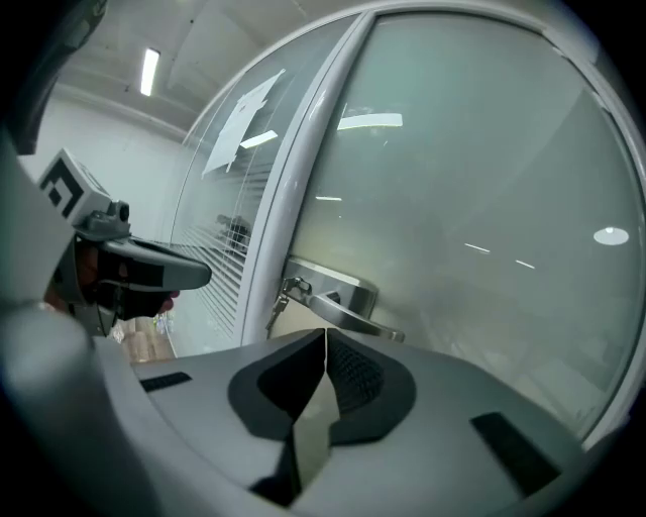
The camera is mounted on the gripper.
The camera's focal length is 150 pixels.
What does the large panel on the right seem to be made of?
It seems to be made of frosted glass.

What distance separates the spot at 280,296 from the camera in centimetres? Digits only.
28.5

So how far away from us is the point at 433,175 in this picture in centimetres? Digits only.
18.8

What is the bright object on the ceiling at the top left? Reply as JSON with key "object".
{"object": "ceiling light"}

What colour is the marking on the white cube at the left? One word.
Black

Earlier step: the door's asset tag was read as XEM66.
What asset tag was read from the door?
The asset tag read from the door was XEM66.

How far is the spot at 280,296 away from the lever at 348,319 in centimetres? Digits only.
16.4

